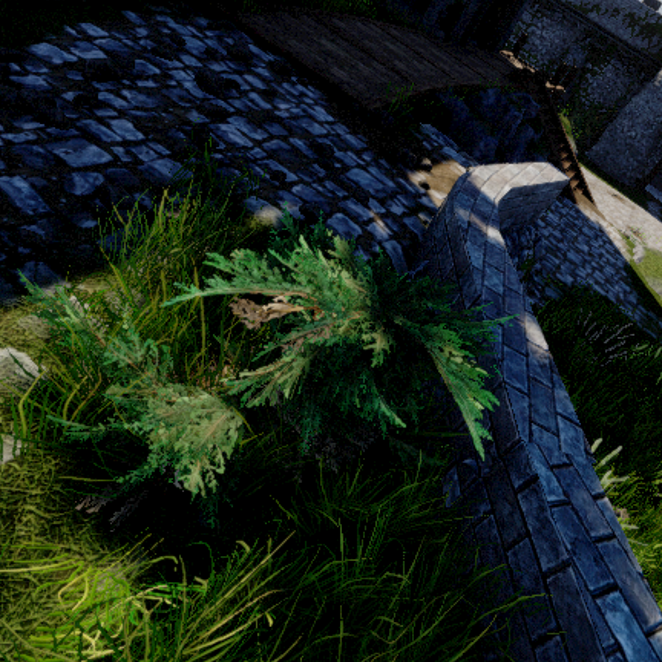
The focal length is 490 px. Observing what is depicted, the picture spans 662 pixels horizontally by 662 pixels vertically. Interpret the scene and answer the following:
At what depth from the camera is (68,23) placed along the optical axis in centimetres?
516

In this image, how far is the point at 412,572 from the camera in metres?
2.52

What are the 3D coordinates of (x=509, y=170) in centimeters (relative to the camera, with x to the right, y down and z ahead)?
(220, -198, 564)

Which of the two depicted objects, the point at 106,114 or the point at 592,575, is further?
the point at 106,114

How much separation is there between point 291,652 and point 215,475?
72 centimetres

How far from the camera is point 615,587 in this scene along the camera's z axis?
2083mm

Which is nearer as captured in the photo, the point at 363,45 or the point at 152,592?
the point at 152,592

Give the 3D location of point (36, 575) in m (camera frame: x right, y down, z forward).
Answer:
(-1.01, 0.83, 1.95)

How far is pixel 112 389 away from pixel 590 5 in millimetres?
44489

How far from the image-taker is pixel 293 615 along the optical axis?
1975mm

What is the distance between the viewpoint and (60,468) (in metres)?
2.20

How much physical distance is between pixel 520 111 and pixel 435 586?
11.4m

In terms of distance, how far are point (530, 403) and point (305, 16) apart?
359 inches

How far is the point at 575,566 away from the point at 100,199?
3.37 metres

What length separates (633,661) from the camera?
1.89 meters

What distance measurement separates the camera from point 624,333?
10175 millimetres

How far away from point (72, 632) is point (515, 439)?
194 centimetres

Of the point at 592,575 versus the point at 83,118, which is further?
the point at 83,118

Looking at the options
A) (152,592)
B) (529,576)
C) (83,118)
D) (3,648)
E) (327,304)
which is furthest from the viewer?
(83,118)

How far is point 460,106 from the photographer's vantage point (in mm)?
10232

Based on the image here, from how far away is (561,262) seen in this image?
1140cm

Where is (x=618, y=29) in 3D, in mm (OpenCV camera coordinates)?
(21610, -22635, 32428)

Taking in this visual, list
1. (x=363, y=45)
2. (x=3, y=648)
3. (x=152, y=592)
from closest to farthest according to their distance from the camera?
(x=3, y=648) → (x=152, y=592) → (x=363, y=45)
